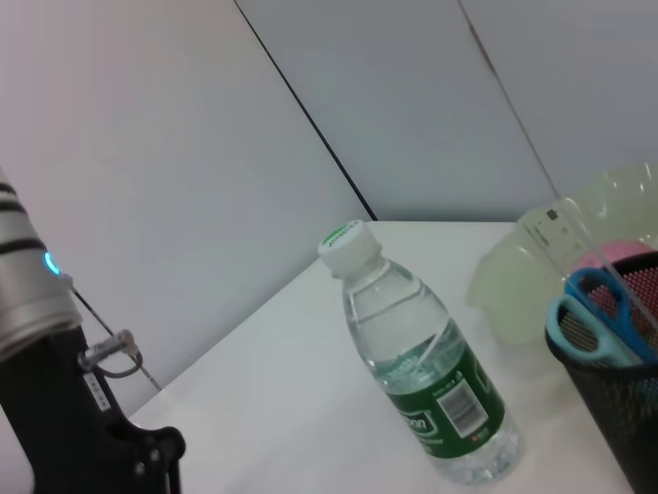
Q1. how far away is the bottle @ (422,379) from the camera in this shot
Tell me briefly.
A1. Roughly 0.356 m.

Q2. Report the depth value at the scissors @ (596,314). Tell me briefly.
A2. Somewhere near 0.300 m.

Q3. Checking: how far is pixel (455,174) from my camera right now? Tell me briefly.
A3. Somewhere near 0.718 m.

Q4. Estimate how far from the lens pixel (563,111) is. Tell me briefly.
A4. It's about 0.534 m away.

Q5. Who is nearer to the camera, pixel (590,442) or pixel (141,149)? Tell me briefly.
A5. Pixel (590,442) is closer.

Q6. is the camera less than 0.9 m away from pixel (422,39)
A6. Yes.

